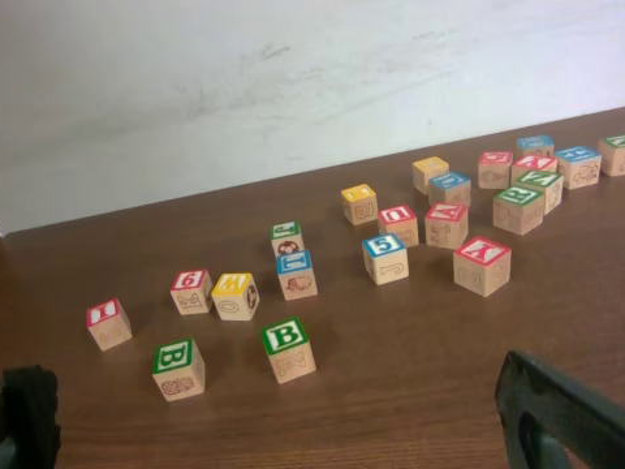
depth from camera for the red-faced cube @ (192,284) -> 15 inches
teleop here, will the yellow-faced cube @ (235,295) fit between the pads at 1 inch open? -> No
Based on this photo, what's the distance between the red-faced cube @ (192,284) and the yellow-faced cube @ (235,295)? -> 2 inches
